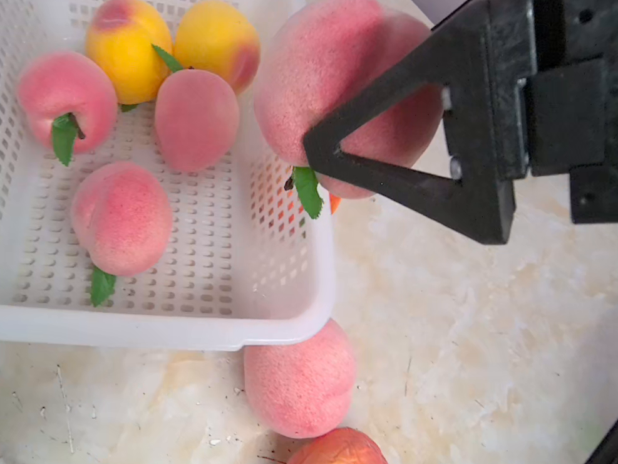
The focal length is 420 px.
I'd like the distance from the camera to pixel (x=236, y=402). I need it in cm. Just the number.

31.2

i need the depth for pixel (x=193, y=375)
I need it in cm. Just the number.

30.8

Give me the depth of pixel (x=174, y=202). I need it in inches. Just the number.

14.4

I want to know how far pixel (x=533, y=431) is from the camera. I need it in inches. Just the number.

15.8

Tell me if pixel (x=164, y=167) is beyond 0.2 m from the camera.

Yep.

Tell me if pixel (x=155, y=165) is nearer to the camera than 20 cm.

Nope.

